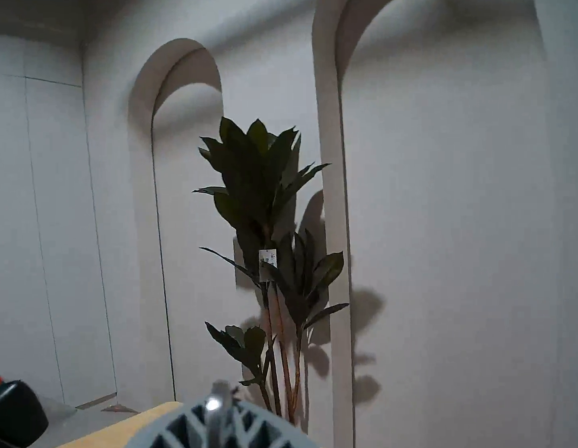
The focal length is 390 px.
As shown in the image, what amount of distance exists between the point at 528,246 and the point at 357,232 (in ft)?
2.100

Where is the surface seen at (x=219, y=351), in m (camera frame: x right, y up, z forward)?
(-0.386, -0.722, 2.160)

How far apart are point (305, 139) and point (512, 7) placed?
0.885 meters

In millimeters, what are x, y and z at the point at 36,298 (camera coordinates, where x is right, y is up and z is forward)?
(-1520, -417, 2103)

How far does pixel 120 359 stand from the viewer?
2432 mm

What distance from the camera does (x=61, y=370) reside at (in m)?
2.162

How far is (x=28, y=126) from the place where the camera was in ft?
7.230

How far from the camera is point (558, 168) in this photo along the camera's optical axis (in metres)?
1.311

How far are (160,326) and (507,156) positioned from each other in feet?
6.716

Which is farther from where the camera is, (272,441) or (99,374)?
(99,374)

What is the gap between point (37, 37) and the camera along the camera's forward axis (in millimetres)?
2303

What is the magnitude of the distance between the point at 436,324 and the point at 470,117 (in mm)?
771

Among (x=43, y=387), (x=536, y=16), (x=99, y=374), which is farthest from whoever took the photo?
(x=99, y=374)

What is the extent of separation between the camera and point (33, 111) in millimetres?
2241

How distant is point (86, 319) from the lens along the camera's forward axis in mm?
2357

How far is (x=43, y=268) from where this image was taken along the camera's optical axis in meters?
2.172

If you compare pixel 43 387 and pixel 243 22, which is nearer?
pixel 243 22

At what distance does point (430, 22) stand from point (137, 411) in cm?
268.0

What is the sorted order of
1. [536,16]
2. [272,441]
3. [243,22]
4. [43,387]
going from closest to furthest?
[272,441] → [536,16] → [243,22] → [43,387]

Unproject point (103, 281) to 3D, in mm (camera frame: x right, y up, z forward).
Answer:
(-1254, -363, 2491)

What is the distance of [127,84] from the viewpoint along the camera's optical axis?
230.5 cm

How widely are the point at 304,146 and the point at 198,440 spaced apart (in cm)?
160.4

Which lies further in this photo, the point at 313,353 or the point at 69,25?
the point at 69,25
